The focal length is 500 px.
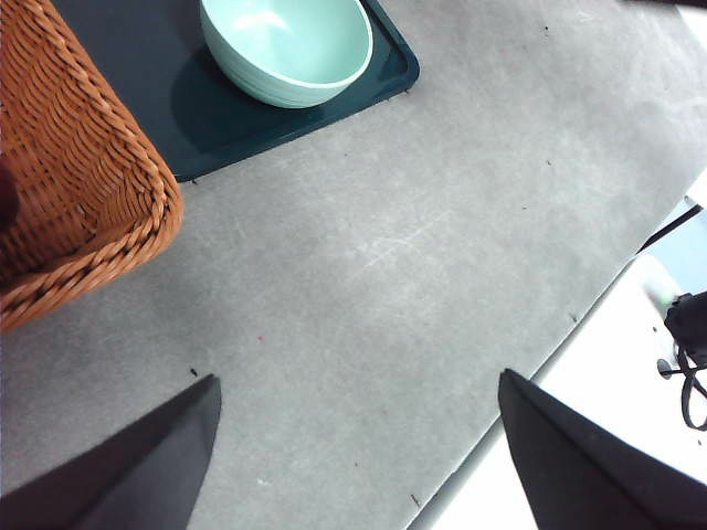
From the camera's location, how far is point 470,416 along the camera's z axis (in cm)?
35.6

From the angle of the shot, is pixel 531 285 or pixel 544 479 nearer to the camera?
pixel 544 479

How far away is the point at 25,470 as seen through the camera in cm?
23.7

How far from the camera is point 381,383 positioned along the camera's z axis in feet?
1.098

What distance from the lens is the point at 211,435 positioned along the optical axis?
0.377ft

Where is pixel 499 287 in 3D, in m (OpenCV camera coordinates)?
(0.113, 0.018, 0.412)

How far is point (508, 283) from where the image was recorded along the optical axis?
0.418 meters

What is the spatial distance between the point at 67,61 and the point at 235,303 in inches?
6.08

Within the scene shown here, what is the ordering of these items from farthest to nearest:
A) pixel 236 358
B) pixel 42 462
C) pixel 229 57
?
pixel 229 57
pixel 236 358
pixel 42 462

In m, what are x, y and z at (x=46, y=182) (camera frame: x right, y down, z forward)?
(-0.173, -0.046, 0.277)

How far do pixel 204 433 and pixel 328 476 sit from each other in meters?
0.209

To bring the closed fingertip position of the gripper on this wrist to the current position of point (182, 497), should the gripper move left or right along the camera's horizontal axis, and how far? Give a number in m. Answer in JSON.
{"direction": "left", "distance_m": 0.037}

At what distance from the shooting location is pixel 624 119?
1.945 ft

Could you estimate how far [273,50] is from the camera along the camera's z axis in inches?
15.47

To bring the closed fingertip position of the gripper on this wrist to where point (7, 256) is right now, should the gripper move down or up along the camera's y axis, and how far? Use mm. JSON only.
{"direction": "up", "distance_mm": 34}

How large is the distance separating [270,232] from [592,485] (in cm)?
28.0

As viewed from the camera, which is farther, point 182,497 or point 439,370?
point 439,370

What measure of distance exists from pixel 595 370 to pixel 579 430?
379mm

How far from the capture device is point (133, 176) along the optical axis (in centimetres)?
25.3

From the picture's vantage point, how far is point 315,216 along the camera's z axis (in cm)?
35.6

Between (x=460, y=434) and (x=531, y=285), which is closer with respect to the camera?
(x=460, y=434)

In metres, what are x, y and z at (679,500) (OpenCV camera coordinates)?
(0.044, 0.033, 0.070)

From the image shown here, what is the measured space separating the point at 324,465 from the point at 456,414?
104mm

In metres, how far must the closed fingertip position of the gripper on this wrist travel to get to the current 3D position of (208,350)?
0.193

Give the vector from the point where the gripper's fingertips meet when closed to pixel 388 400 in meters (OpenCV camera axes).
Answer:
(0.017, 0.060, 0.210)

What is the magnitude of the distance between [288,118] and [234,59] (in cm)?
6.5

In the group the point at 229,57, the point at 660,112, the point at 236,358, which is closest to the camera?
the point at 236,358
